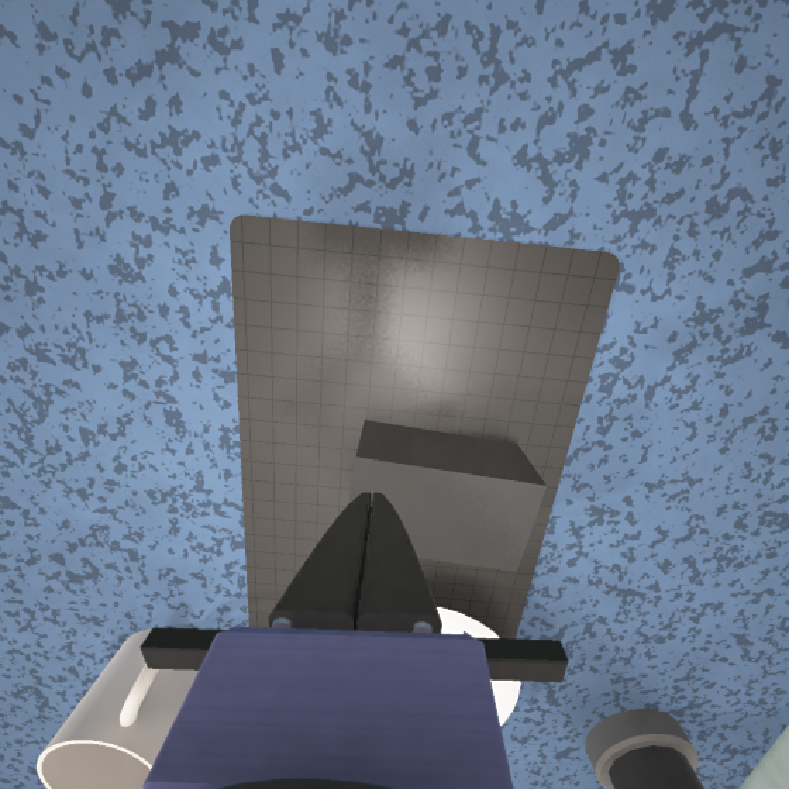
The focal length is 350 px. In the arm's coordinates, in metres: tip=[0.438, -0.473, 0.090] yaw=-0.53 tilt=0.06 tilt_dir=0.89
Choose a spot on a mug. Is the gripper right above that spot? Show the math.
Mug: at (116, 724)
Going straight down, the gripper lands at: (381, 421)
Error right in the picture: about -0.172 m
Error up in the picture: about -0.196 m
Picture right, in the arm's axes = (cos(yaw), sin(yaw)) = (cos(-0.53), sin(-0.53)) = (0.863, -0.506)
Picture up, in the arm's axes = (-sin(yaw), cos(yaw)) = (0.506, 0.863)
Move = error right * picture right + error up * picture up = -0.172 * (0.863, -0.506) + (-0.196) * (0.506, 0.863) = (-0.248, -0.082) m
Target = tip + move = (0.438, -0.473) + (-0.248, -0.082) = (0.190, -0.555) m
Distance to move = sqrt((-0.248)^2 + (-0.082)^2) = 0.261 m
Lined up (within 0.02 m)? 0.261 >= 0.02, so no
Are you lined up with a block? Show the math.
Block: at (452, 492)
Going straight down, the gripper lands at: (381, 421)
Error right in the picture: about 0.042 m
Error up in the picture: about -0.020 m
Picture right, in the arm's axes = (cos(yaw), sin(yaw)) = (cos(-0.53), sin(-0.53)) = (0.863, -0.506)
Picture up, in the arm's axes = (-sin(yaw), cos(yaw)) = (0.506, 0.863)
Move = error right * picture right + error up * picture up = 0.042 * (0.863, -0.506) + (-0.020) * (0.506, 0.863) = (0.026, -0.039) m
Target = tip + move = (0.438, -0.473) + (0.026, -0.039) = (0.464, -0.512) m
Distance to move = sqrt(0.026^2 + (-0.039)^2) = 0.047 m
Lined up (within 0.02 m)? 0.047 >= 0.02, so no
